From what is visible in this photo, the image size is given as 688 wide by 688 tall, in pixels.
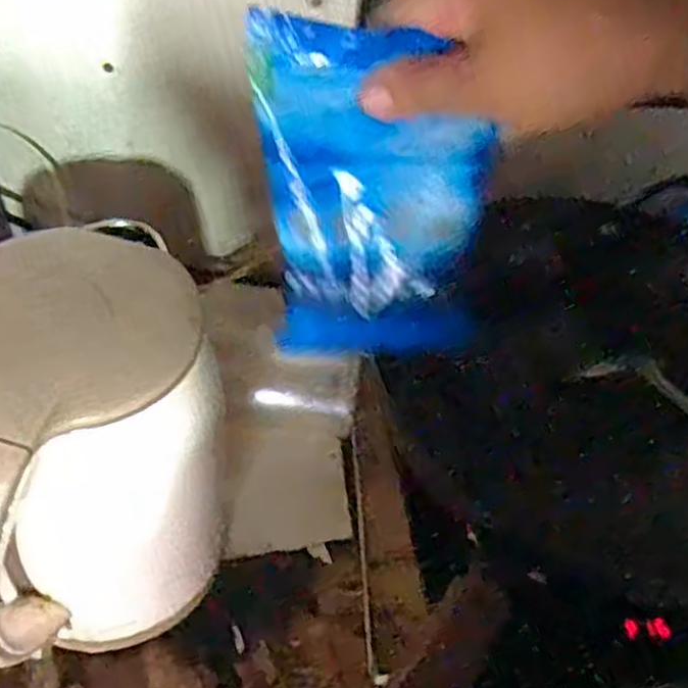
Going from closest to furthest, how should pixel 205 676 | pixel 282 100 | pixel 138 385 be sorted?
pixel 282 100 < pixel 138 385 < pixel 205 676

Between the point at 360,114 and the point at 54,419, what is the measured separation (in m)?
0.185

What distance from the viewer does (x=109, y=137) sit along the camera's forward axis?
2.071 ft

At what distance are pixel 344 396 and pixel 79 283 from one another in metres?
0.261

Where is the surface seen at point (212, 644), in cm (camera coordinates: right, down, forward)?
(-8.8, 20.1, 52.0)

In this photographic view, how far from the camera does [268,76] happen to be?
0.972 ft

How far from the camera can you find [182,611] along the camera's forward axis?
513 mm

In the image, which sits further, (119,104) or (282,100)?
(119,104)

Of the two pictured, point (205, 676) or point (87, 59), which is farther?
point (87, 59)

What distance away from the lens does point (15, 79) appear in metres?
0.601

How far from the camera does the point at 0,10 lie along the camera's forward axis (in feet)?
1.879

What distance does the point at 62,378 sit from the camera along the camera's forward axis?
352 mm

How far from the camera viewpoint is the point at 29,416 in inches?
13.26

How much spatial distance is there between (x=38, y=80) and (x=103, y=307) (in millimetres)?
311

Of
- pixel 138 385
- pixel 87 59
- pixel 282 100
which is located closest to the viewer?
pixel 282 100

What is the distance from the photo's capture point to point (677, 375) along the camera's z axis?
1.711ft

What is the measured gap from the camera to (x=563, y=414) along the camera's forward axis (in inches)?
21.97

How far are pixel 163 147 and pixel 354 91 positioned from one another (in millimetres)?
375

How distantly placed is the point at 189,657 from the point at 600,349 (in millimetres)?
350

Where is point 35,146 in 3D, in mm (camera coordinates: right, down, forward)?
(-253, -162, 633)

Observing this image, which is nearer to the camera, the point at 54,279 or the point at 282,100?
the point at 282,100

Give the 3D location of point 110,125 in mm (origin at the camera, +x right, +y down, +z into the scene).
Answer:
(-188, -177, 625)

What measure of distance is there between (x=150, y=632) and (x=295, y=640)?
0.099m
